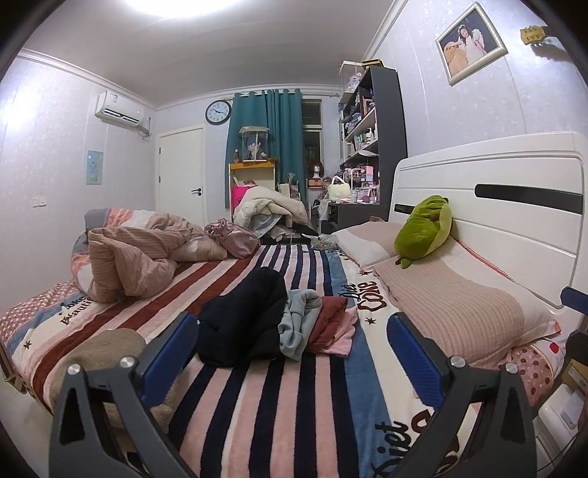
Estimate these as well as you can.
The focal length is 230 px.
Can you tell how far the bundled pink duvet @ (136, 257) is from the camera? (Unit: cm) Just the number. 65.6
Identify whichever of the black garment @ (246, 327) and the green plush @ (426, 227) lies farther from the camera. green plush
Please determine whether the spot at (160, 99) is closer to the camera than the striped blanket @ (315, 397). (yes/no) No
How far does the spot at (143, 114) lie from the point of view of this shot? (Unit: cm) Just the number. 230.7
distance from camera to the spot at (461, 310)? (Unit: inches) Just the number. 16.4
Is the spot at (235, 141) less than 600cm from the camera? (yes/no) Yes
